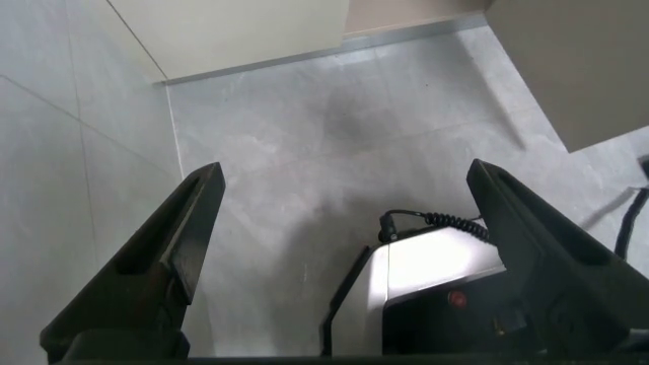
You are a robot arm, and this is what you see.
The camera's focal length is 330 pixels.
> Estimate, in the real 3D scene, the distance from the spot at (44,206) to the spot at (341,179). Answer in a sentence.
The straight-line distance between the spot at (44,206) and the spot at (341,179) is 0.617m.
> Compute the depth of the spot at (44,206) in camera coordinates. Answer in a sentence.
The distance between the lens and the spot at (44,206) is 0.327m.
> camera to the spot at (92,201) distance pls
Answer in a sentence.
Looking through the camera, the spot at (92,201) is about 0.412m away.
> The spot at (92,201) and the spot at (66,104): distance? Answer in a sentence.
The Euclidean distance from the spot at (92,201) to the spot at (66,104) measures 0.119m.
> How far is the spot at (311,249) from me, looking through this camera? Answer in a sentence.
Relative to the camera, the spot at (311,249) sits at a depth of 0.818m.
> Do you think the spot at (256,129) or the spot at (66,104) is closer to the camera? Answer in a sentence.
Looking at the spot at (256,129) and the spot at (66,104), the camera sits closer to the spot at (66,104).
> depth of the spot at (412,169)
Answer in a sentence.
Looking through the camera, the spot at (412,169) is about 0.875m away.
